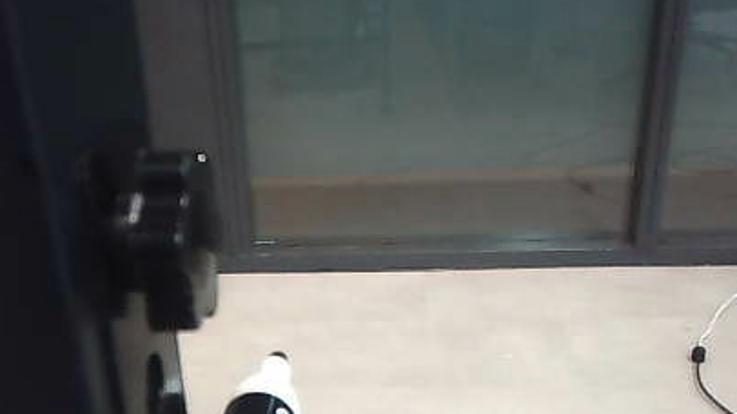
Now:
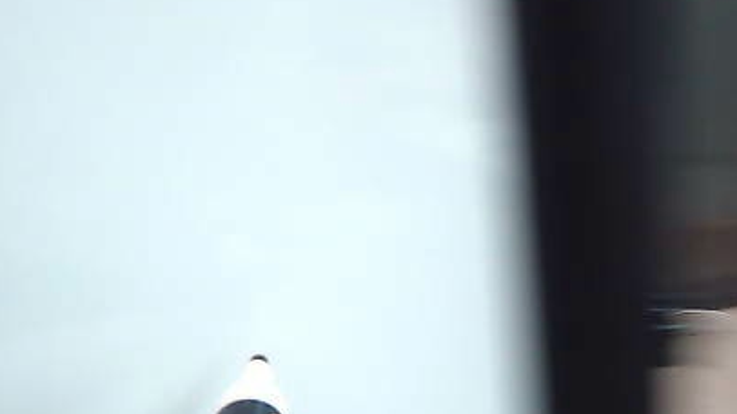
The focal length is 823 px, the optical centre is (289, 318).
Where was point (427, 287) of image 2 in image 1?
out of view
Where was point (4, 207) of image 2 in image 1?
out of view
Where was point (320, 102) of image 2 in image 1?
out of view
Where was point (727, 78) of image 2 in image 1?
out of view
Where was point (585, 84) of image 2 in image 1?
out of view
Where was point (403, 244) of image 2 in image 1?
out of view
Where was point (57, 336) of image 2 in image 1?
out of view
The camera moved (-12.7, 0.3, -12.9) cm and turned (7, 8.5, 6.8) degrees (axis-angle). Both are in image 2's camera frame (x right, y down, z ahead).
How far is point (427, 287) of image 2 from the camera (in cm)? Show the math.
Same point in image 1: out of view, so can't triangulate
Depth: about 21.5 cm
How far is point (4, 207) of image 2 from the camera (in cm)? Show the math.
Same point in image 1: out of view, so can't triangulate
Depth: about 20.2 cm
